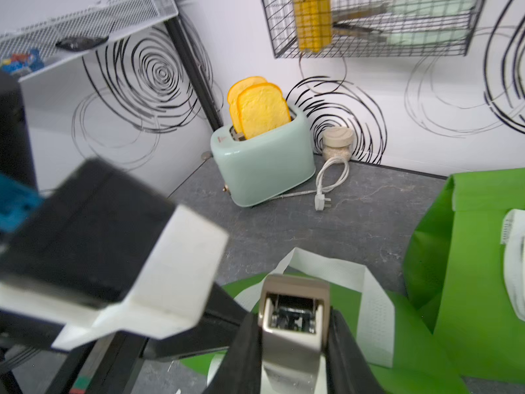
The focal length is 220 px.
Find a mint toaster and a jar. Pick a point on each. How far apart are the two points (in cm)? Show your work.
Mint toaster: pixel (266, 163), depth ≈ 48.7 cm
Jar: pixel (338, 136), depth ≈ 56.9 cm
Gap across the image ≈ 19.3 cm
Depth gap = 56.9 − 48.7 = 8.2 cm
Distance = √(gap across the image² + depth gap²) = √(19.3² + 8.2²) = 21.0 cm
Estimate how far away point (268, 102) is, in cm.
45.9
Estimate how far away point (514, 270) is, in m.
0.217
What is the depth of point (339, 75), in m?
0.529
